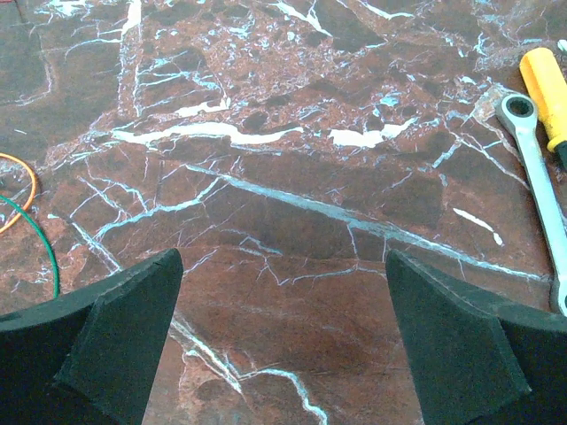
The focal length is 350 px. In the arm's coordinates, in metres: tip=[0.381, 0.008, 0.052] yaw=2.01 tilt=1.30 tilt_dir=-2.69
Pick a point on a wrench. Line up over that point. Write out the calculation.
Wrench: at (516, 111)
Where the gripper would land: (278, 281)
Gap right in the picture ≈ 0.150 m
Gap up in the picture ≈ 0.105 m
Picture right, in the arm's axes = (cos(yaw), sin(yaw)) = (cos(2.01), sin(2.01)) = (-0.425, 0.905)
Picture up, in the arm's axes = (-sin(yaw), cos(yaw)) = (-0.905, -0.425)
Move = gap right * picture right + gap up * picture up = 0.150 * (-0.425, 0.905) + 0.105 * (-0.905, -0.425) = (-0.159, 0.091) m
Goal = tip + move = (0.381, 0.008) + (-0.159, 0.091) = (0.222, 0.099) m
Length of the move = sqrt((-0.159)^2 + 0.091^2) = 0.183 m
Lined up to begin with (within 0.02 m)? 0.183 >= 0.02, so no
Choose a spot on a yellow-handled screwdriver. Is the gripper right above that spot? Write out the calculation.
Yellow-handled screwdriver: at (542, 75)
Where the gripper would land: (278, 281)
Gap right in the picture ≈ 0.163 m
Gap up in the picture ≈ 0.122 m
Picture right, in the arm's axes = (cos(yaw), sin(yaw)) = (cos(2.01), sin(2.01)) = (-0.425, 0.905)
Picture up, in the arm's axes = (-sin(yaw), cos(yaw)) = (-0.905, -0.425)
Move = gap right * picture right + gap up * picture up = 0.163 * (-0.425, 0.905) + 0.122 * (-0.905, -0.425) = (-0.180, 0.096) m
Goal = tip + move = (0.381, 0.008) + (-0.180, 0.096) = (0.201, 0.104) m
Length of the move = sqrt((-0.180)^2 + 0.096^2) = 0.204 m
Lined up (within 0.02 m)? 0.204 >= 0.02, so no
